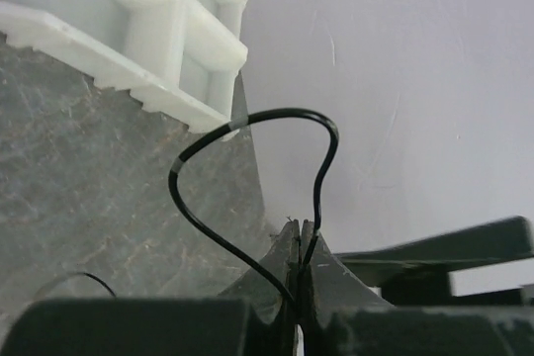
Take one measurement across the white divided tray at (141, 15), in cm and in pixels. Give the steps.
Physical size ~ 27.9 cm
Edge pixels: (7, 36), (238, 36)
Size in the image = 238 - 7 = 231 px
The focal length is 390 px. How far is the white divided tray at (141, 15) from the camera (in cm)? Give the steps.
Depth = focal length * physical size / size in the image = 390 * 27.9 / 231 = 47.1 cm
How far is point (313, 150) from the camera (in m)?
0.755
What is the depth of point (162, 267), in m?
0.522
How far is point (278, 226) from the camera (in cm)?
83.5
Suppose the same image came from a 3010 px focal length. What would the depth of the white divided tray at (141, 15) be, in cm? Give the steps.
Depth = focal length * physical size / size in the image = 3010 * 27.9 / 231 = 363.5 cm
